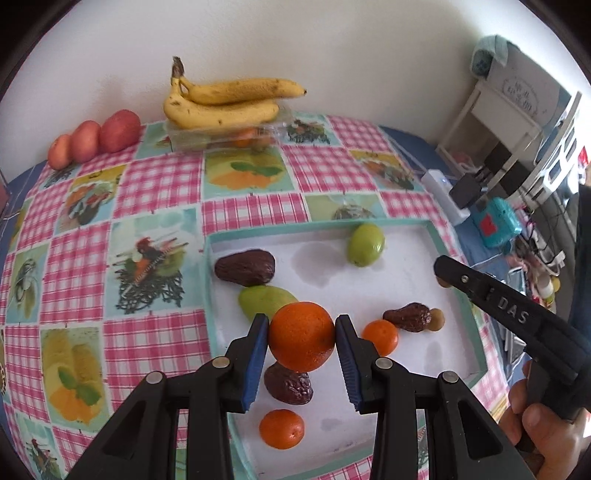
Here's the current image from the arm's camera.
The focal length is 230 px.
> Nearer to camera: the spot at pixel column 477, row 279, or the spot at pixel column 196, row 120?
the spot at pixel column 477, row 279
> What's nearer the camera in this picture, the spot at pixel column 226, row 232 or the spot at pixel column 393, row 376?
the spot at pixel column 393, row 376
> Measure how far the spot at pixel column 477, row 279 and the spot at pixel column 393, row 376 are from each other.
0.110 m
